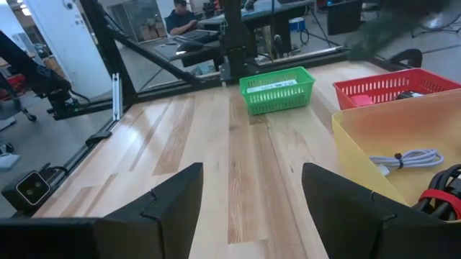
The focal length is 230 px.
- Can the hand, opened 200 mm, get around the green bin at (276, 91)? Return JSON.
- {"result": true}
